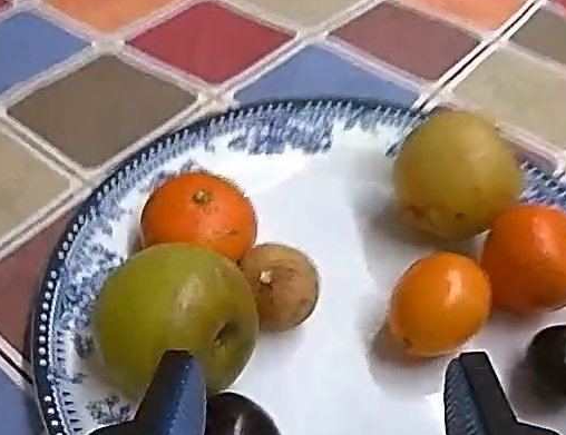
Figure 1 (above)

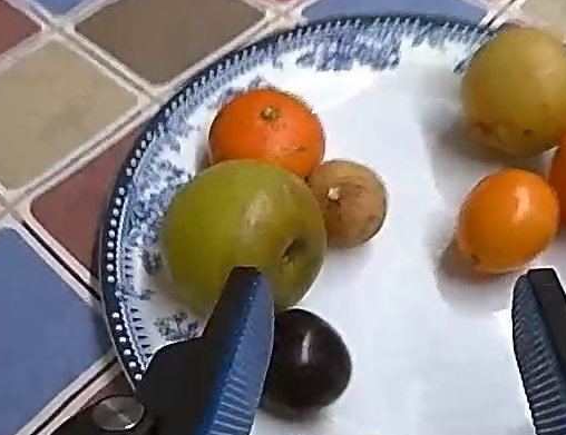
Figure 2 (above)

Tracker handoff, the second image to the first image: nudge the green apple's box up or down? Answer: down
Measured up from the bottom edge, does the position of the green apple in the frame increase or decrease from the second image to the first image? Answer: decrease
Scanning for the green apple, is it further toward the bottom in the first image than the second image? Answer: yes
